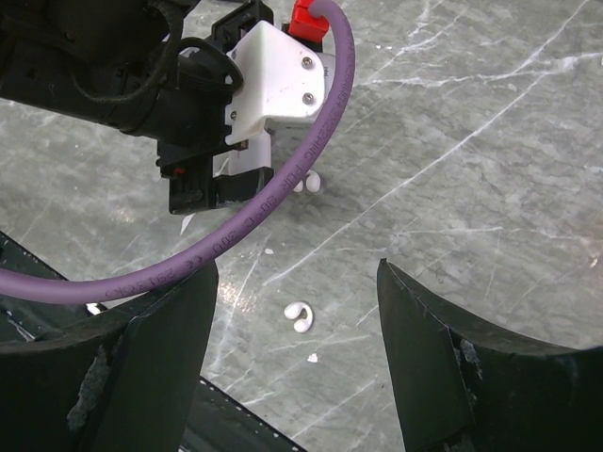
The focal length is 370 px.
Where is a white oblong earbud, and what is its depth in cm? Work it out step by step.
Location: (294, 310)
Opposite edges: (292, 303), (309, 328)
Size in the image = √((309 - 292)² + (328 - 303)²) = 30 px
Actual size ≈ 2.7 cm
Distance = focal length × actual size / size in the image = 370 × 2.7 / 30 = 33.3 cm
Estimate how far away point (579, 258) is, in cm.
32.5
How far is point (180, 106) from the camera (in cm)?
22.2
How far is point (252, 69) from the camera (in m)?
0.201
